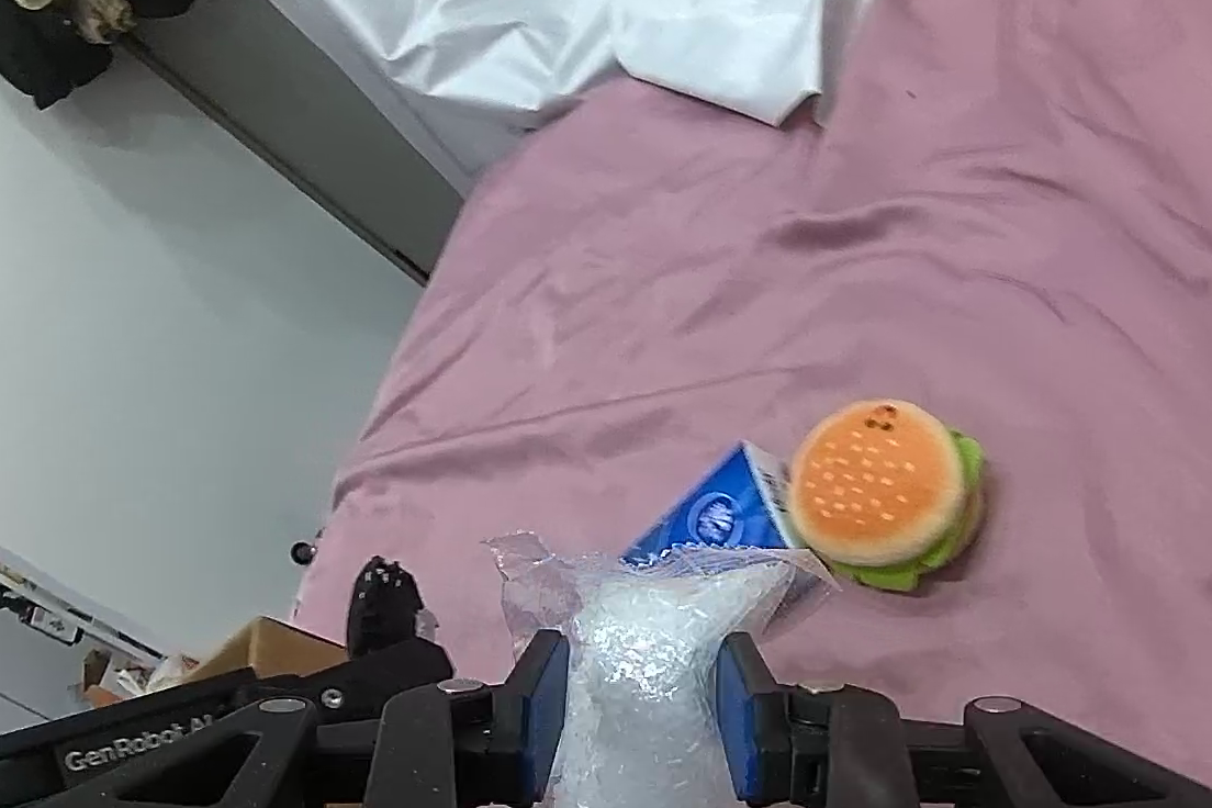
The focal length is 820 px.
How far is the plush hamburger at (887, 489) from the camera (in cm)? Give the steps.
Physical span ≈ 5.2 cm
Edges: (840, 572), (930, 416)
Apparent span = √((930 - 840)² + (572 - 416)²) = 180 px
Depth = focal length × physical span / apparent span = 820 × 5.2 / 180 = 23.7 cm
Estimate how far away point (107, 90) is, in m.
1.25
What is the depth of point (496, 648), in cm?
36.1
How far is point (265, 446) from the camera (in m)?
1.47
